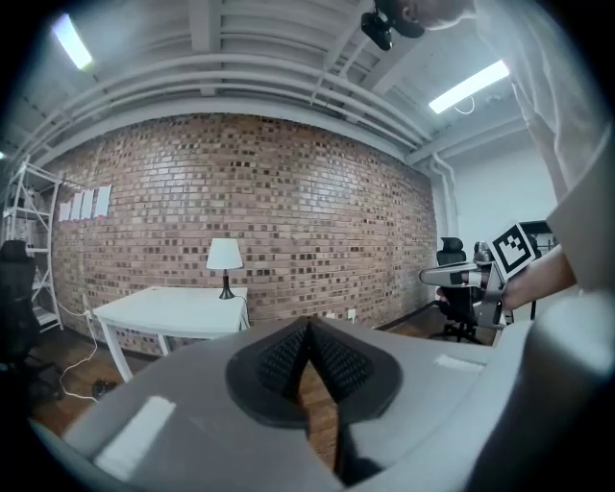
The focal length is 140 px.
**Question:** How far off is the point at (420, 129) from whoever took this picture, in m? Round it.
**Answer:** 1.29

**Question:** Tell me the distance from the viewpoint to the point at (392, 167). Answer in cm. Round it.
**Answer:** 174

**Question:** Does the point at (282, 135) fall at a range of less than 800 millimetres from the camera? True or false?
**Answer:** false

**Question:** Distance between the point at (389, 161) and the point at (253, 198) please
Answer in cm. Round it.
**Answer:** 189

